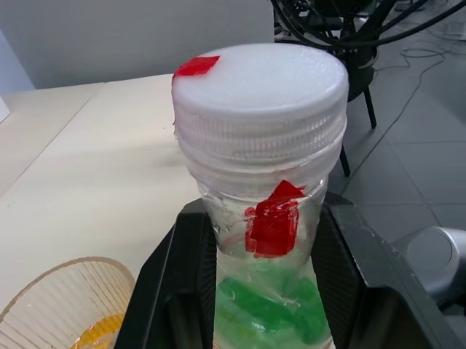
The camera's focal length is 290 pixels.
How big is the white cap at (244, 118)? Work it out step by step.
True size ≈ 3.6 cm
Endpoints: (176, 125), (345, 110)
Size in the image = √((345 - 176)² + (125 - 110)²) = 170 px
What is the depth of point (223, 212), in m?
0.07
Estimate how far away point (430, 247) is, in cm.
32.4
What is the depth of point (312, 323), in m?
0.09
